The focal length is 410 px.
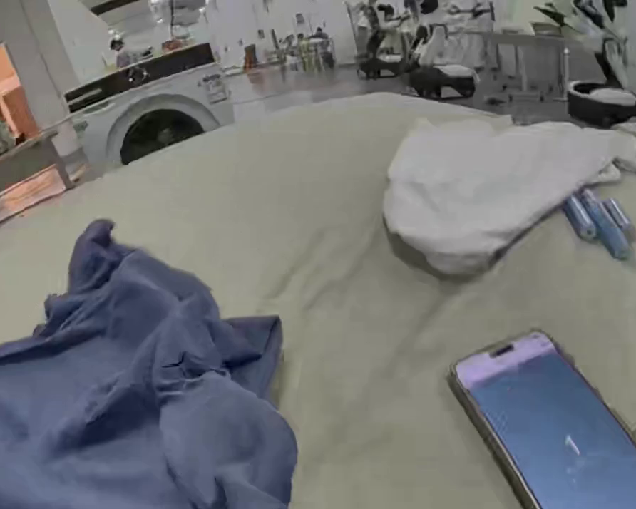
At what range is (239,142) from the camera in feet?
2.715

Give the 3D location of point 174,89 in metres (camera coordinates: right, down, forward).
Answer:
(-0.502, -0.645, 1.409)

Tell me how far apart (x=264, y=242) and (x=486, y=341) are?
235mm

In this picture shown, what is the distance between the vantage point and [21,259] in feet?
1.803

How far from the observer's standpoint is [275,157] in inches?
26.22

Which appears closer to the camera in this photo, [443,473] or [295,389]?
[443,473]

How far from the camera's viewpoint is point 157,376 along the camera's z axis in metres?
0.212

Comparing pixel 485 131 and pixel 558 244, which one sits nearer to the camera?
pixel 558 244

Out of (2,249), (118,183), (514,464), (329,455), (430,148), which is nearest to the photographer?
(514,464)

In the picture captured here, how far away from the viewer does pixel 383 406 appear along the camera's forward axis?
0.213m

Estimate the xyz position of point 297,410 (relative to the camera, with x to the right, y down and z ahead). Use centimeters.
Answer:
(-1.0, 8.8, 21.8)

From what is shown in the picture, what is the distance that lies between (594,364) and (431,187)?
23.4 centimetres

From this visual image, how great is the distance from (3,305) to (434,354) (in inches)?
19.99

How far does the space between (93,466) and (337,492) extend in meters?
0.141

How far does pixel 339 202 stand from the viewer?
45.6cm

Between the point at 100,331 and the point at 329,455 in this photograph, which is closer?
the point at 329,455

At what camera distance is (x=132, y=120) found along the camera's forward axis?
1406 millimetres

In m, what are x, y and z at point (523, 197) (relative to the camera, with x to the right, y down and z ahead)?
(0.195, -0.064, 0.364)

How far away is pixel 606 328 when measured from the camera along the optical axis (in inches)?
9.17

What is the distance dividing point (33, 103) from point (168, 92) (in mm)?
5436

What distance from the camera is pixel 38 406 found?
0.774 feet

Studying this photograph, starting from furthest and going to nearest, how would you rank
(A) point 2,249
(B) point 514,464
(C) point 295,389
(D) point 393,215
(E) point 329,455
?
(A) point 2,249, (D) point 393,215, (C) point 295,389, (E) point 329,455, (B) point 514,464

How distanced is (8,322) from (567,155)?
0.695m
